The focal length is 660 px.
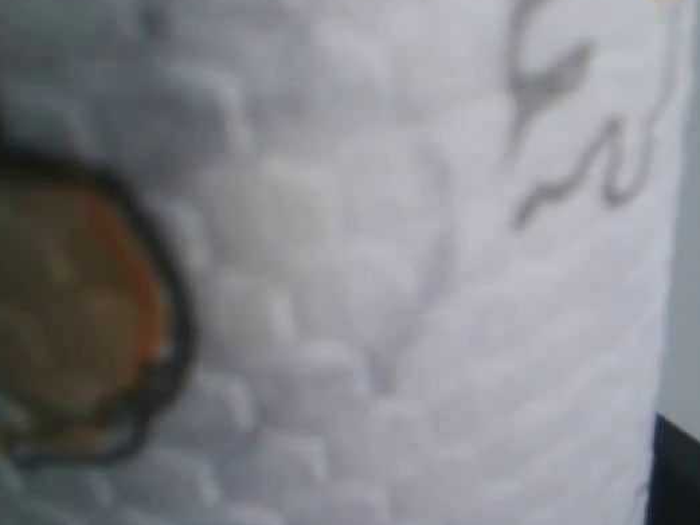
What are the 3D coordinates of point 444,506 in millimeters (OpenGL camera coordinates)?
(8, -22, -60)

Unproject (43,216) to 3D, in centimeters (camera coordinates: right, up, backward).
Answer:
(-2.2, 0.3, -4.9)

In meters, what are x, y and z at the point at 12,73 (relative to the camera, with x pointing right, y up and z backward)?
(-0.023, 0.013, -0.045)

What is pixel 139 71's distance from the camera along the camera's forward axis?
0.04 metres

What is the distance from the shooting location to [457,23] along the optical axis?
4.6 centimetres

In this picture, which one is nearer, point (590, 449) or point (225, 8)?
point (225, 8)

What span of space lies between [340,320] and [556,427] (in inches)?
1.01

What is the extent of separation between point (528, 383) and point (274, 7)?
1.51 inches

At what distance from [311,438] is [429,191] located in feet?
0.07

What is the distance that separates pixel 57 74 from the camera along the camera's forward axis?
0.04 m

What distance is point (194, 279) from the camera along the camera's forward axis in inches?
1.95

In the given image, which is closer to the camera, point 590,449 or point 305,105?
point 305,105

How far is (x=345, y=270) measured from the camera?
0.165 ft

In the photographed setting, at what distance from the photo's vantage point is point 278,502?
0.188 feet

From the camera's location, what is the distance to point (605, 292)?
2.41 inches

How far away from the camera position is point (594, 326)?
62mm

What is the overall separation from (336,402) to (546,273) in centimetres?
2.1

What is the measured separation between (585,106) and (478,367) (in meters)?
0.02

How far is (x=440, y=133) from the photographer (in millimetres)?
48
